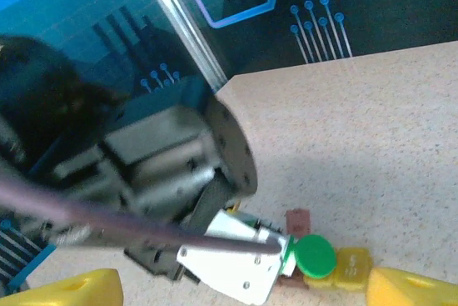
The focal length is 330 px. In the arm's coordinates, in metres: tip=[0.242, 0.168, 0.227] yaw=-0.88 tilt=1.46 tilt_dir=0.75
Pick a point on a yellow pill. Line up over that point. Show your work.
Yellow pill: pixel (353, 264)
Spot straight below the gripper: below the image
Gap right in the image ≈ 0.017 m
Gap up in the image ≈ 0.138 m
Image right, in the arm's axes = (cos(yaw), sin(yaw)) = (cos(-0.88), sin(-0.88)) = (0.637, -0.771)
Image up, in the arm's axes = (-sin(yaw), cos(yaw)) = (0.771, 0.637)
Move = gap right × image right + gap up × image up = 0.017 × (0.637, -0.771) + 0.138 × (0.771, 0.637) = (0.117, 0.075) m
Target = tip + move = (0.242, 0.168) + (0.117, 0.075) = (0.359, 0.243) m
Distance to move = √(0.117² + 0.075²) = 0.139 m
Lined up to begin with (within 0.02 m)? 0.139 ≥ 0.02, so no
